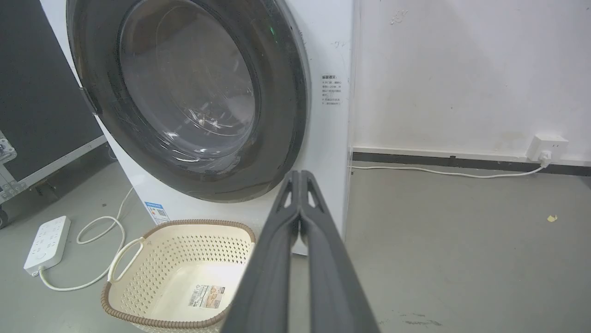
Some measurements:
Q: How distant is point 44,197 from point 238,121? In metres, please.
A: Around 1.140 m.
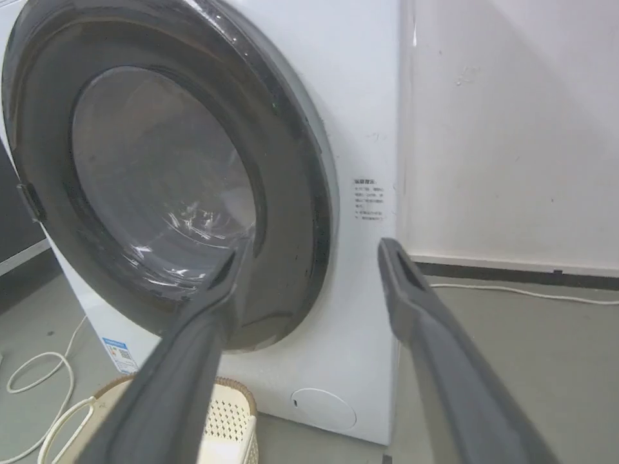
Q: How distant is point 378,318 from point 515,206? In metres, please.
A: Around 0.608 m.
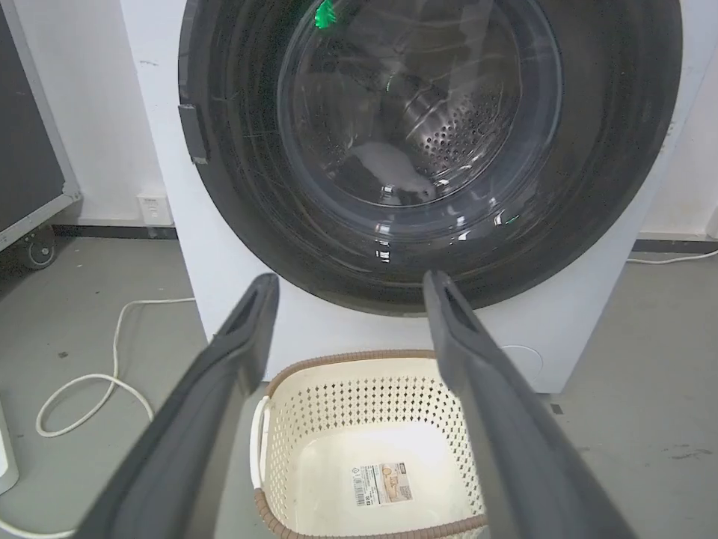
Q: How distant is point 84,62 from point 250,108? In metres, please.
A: Around 0.851 m.
